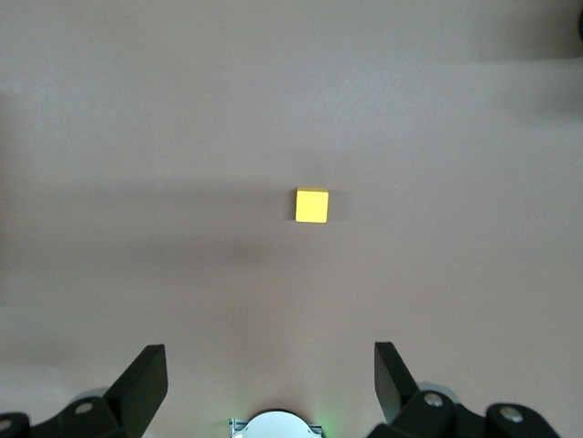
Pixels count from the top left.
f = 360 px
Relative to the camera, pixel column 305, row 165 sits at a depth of 23.3 inches.
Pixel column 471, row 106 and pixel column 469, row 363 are 18.5 inches apart.
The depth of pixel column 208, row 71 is 22.2 inches.
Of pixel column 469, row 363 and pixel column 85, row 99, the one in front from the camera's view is pixel column 85, row 99.
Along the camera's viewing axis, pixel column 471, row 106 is 22.0 inches out.
